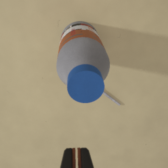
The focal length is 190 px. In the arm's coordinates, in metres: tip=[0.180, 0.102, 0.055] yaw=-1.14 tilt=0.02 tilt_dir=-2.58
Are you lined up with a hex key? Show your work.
Hex key: at (111, 98)
Going straight down, the gripper lands at: (74, 92)
Gap right in the picture ~ 0.060 m
Gap up in the picture ~ -0.090 m
Picture right, in the arm's axes = (cos(yaw), sin(yaw)) = (cos(-1.14), sin(-1.14)) = (0.418, -0.909)
Picture up, in the arm's axes = (-sin(yaw), cos(yaw)) = (0.909, 0.418)
Move = gap right * picture right + gap up * picture up = 0.060 * (0.418, -0.909) + (-0.090) * (0.909, 0.418) = (-0.057, -0.092) m
Goal = tip + move = (0.180, 0.102) + (-0.057, -0.092) = (0.123, 0.010) m
Length of the move = sqrt((-0.057)**2 + (-0.092)**2) = 0.108 m
Lined up (within 0.02 m)? 0.108 >= 0.02, so no
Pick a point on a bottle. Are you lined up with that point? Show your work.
Bottle: at (82, 62)
Going straight down, the gripper lands at: (74, 92)
Gap right in the picture ~ 0.008 m
Gap up in the picture ~ 0.019 m
Picture right, in the arm's axes = (cos(yaw), sin(yaw)) = (cos(-1.14), sin(-1.14)) = (0.418, -0.909)
Picture up, in the arm's axes = (-sin(yaw), cos(yaw)) = (0.909, 0.418)
Move = gap right * picture right + gap up * picture up = 0.008 * (0.418, -0.909) + 0.019 * (0.909, 0.418) = (0.021, 0.001) m
Goal = tip + move = (0.180, 0.102) + (0.021, 0.001) = (0.201, 0.103) m
Length of the move = sqrt(0.021**2 + 0.001**2) = 0.021 m
Lined up (within 0.02 m)? 0.021 >= 0.02, so no
